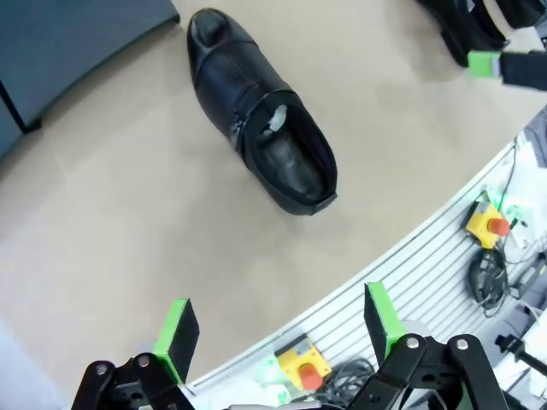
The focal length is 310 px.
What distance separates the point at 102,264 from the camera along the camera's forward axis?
353 mm

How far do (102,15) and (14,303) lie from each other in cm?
41.2

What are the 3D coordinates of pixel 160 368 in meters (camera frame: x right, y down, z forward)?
(-0.038, 0.053, 0.089)

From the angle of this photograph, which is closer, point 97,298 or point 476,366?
point 476,366

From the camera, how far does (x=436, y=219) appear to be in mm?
589

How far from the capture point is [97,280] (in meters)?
0.354

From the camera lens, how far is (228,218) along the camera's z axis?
1.235ft

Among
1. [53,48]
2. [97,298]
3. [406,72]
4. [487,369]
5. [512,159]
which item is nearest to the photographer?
[487,369]

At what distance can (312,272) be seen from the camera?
40.6 centimetres

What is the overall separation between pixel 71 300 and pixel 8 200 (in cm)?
16.7

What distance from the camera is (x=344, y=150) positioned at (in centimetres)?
39.3

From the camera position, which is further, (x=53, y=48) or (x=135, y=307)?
(x=135, y=307)

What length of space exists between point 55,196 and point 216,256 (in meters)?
0.228

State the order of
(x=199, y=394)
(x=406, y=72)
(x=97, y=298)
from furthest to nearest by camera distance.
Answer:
(x=199, y=394) → (x=406, y=72) → (x=97, y=298)

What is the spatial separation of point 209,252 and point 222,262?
0.068ft

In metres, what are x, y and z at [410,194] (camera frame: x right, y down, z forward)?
(0.197, -0.023, 0.420)

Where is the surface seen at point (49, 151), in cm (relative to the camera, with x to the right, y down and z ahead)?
(-29.1, -7.5, 32.1)

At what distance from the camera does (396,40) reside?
38.7cm

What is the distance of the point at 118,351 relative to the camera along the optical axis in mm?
370

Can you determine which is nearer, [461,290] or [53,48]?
[53,48]

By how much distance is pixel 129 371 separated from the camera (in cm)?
9.0

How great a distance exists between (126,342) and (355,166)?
395 mm

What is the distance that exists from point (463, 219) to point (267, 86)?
55.4 cm
